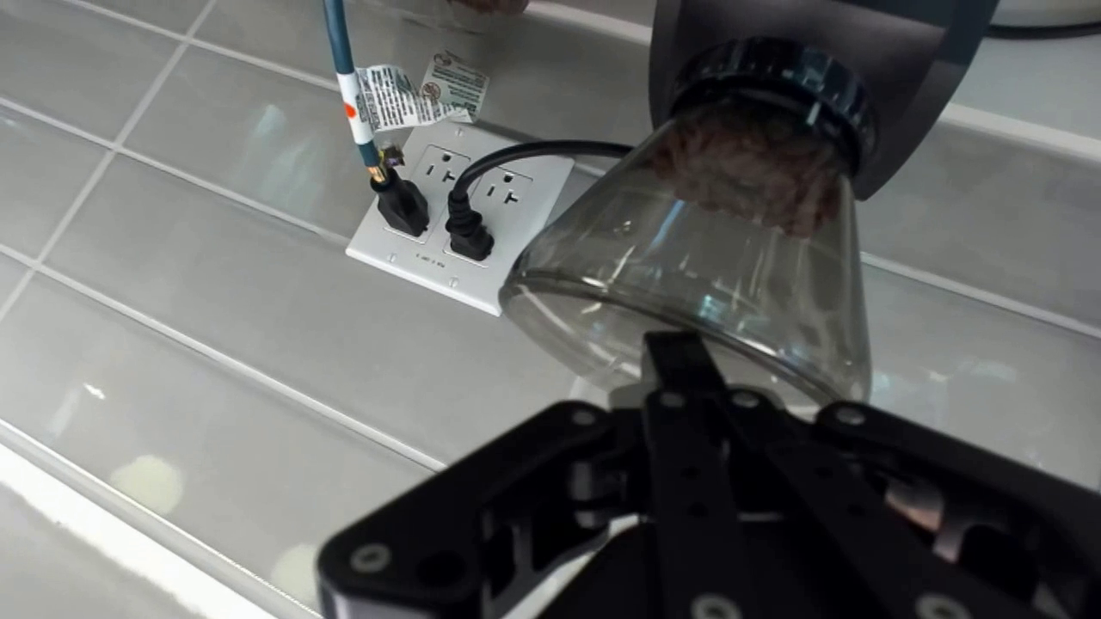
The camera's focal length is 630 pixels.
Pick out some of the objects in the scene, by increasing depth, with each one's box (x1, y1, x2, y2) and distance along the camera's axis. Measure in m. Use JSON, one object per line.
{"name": "clear plastic coffee hopper", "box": [500, 99, 870, 415], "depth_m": 0.195}
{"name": "teal power cable", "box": [323, 0, 386, 182], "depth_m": 0.312}
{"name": "black power plug", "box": [445, 190, 495, 261], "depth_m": 0.372}
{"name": "black power plug", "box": [371, 169, 429, 237], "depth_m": 0.381}
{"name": "white paper tag", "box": [357, 52, 489, 132], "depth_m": 0.397}
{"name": "white electrical outlet", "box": [347, 122, 573, 316], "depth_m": 0.404}

